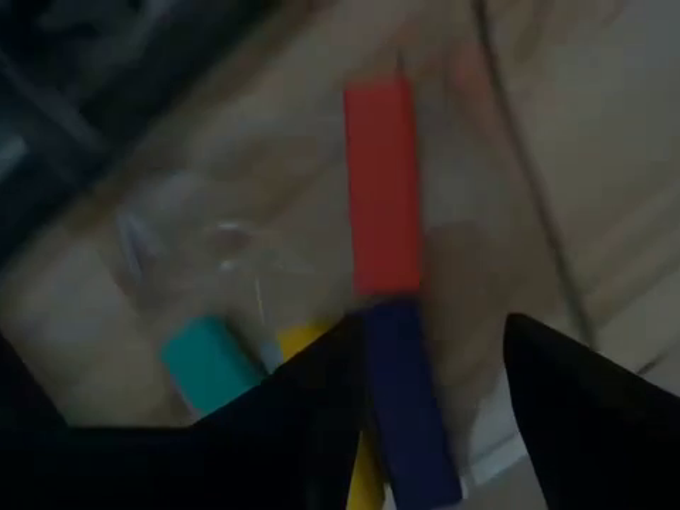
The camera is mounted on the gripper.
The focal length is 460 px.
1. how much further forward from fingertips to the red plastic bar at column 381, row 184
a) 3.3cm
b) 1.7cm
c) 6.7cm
c) 6.7cm
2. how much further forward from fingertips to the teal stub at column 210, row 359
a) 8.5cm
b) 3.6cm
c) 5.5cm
c) 5.5cm
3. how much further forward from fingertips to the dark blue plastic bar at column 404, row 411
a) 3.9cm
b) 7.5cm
a) 3.9cm
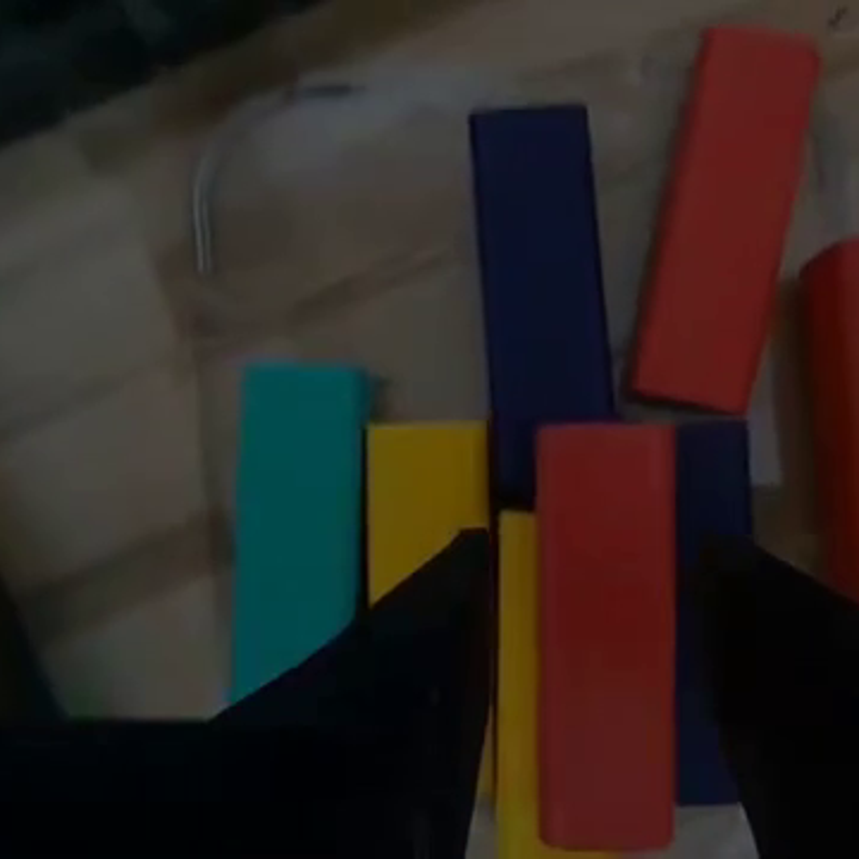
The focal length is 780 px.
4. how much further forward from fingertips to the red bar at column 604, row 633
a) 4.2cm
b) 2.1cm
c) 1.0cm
b) 2.1cm
